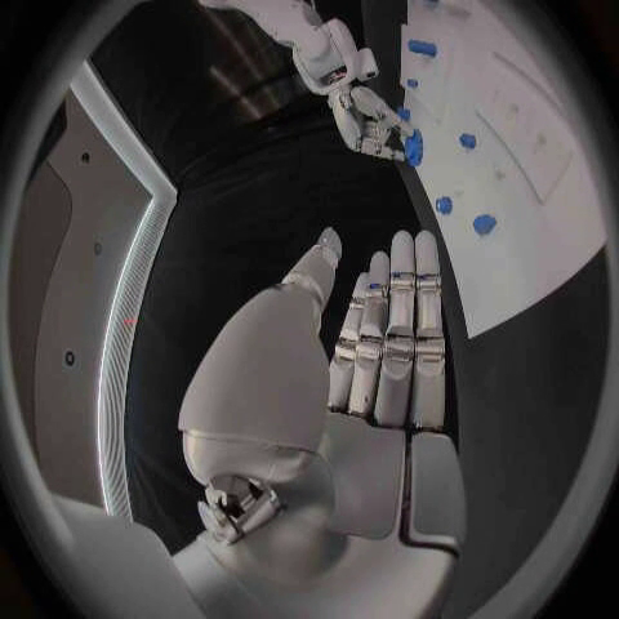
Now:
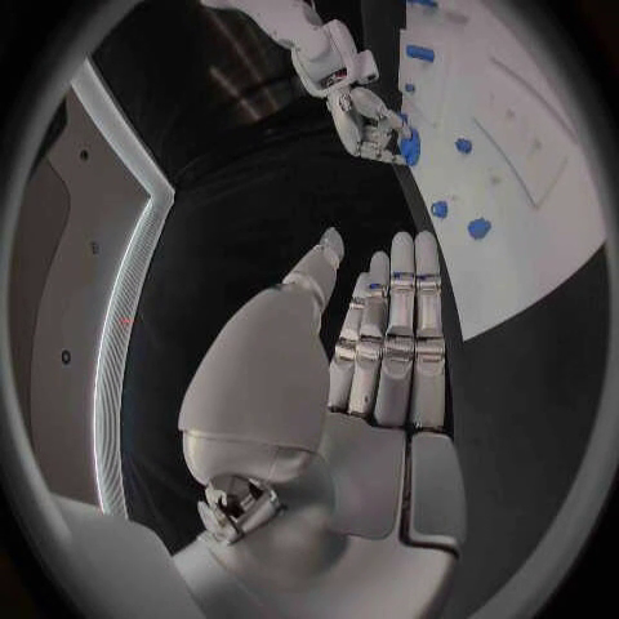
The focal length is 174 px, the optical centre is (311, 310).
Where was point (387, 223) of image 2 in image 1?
[388, 221]
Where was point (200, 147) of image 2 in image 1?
[201, 147]
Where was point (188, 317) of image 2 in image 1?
[191, 317]
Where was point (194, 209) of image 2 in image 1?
[195, 209]
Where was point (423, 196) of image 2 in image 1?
[427, 192]
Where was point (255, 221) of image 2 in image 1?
[257, 220]
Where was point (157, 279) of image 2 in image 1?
[160, 279]
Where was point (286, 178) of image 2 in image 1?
[288, 176]
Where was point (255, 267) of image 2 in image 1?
[258, 266]
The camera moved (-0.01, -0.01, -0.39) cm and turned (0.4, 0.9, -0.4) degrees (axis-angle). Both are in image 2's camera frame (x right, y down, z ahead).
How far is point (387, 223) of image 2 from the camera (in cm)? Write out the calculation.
Match in image 1: (388, 221)
Lens distortion: too large to triangulate
Depth: about 74.5 cm
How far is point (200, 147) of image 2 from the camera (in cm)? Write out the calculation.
Match in image 1: (201, 147)
Lens distortion: too large to triangulate
Depth: about 107.0 cm
